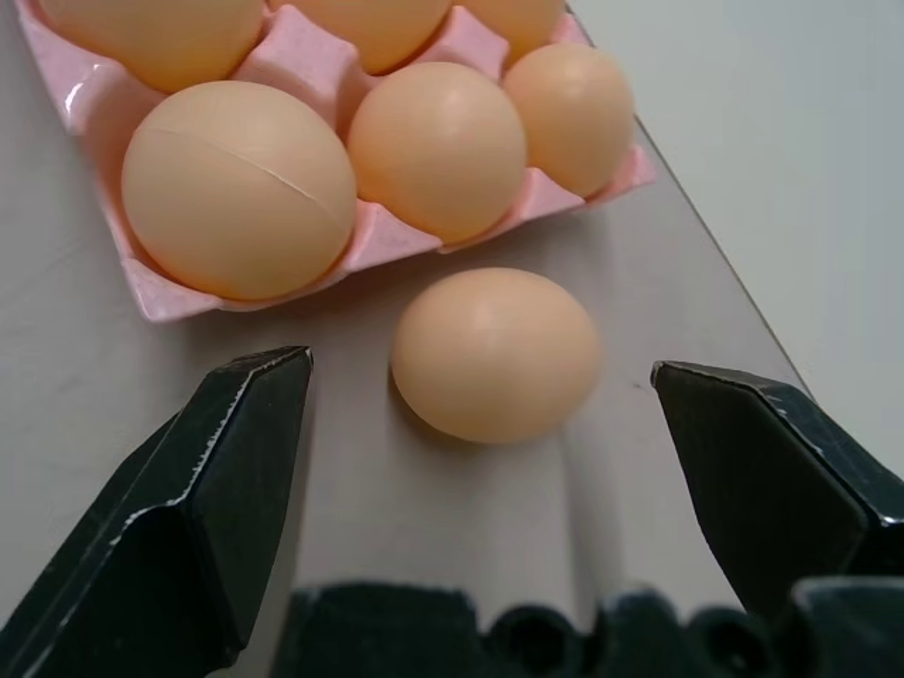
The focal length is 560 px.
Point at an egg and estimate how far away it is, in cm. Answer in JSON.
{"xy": [495, 355], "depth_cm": 10.4}
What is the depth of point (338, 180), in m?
0.095
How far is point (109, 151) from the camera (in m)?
0.096
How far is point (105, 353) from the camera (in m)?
0.106
